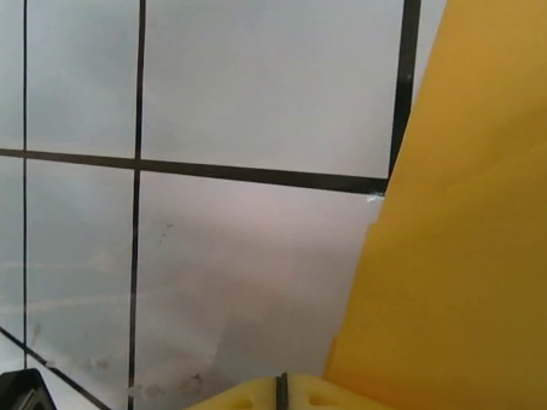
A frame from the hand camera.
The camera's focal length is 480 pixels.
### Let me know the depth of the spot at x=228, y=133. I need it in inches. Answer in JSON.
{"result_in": 5.4}

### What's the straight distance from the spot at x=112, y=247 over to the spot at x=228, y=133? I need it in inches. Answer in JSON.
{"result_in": 3.0}

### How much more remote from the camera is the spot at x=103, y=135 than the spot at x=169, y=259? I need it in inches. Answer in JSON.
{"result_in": 1.0}

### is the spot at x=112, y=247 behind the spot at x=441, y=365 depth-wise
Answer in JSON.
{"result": true}

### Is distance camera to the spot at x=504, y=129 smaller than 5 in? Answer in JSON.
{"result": true}

